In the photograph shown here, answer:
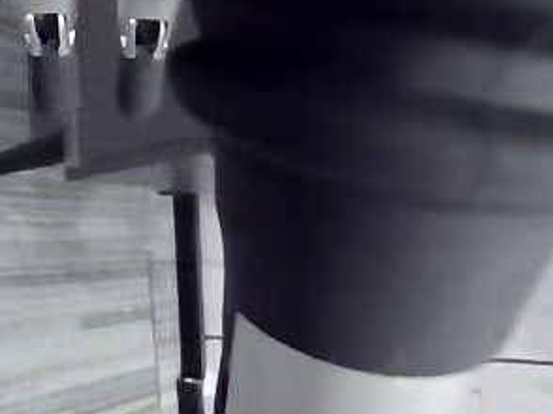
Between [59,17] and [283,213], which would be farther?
[59,17]

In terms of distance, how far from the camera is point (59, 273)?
2.486ft

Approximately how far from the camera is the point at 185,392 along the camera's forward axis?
964mm

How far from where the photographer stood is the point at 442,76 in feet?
0.17

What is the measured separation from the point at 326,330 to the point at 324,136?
0.02 meters

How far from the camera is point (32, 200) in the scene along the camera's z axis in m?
0.73

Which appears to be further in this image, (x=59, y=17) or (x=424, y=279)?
(x=59, y=17)

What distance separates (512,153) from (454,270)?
0.041 ft

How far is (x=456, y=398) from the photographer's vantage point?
3.03 inches

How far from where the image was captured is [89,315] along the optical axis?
2.616 ft

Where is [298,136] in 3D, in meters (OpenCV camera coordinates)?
(0.002, -0.007, 0.055)

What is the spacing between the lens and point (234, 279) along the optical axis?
71mm

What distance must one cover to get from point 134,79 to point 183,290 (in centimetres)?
85.1

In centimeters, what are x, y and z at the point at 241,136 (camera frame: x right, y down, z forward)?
(-0.4, -0.7, 5.8)

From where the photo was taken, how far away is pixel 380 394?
6.9cm

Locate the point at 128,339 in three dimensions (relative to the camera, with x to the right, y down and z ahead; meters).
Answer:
(-0.231, 0.206, 0.862)

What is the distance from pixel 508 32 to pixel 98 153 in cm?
50.4

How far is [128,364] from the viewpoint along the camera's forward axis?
0.86 m

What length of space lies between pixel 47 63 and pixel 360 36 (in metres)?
0.15
